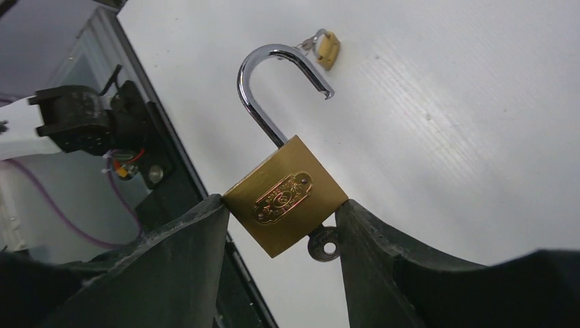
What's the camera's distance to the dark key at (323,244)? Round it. around 15 centimetres
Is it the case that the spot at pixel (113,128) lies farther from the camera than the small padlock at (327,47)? yes
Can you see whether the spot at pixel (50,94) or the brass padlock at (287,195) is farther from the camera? the spot at pixel (50,94)
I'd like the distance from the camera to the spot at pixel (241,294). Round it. around 42 centimetres
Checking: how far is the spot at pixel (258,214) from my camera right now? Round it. around 14 centimetres
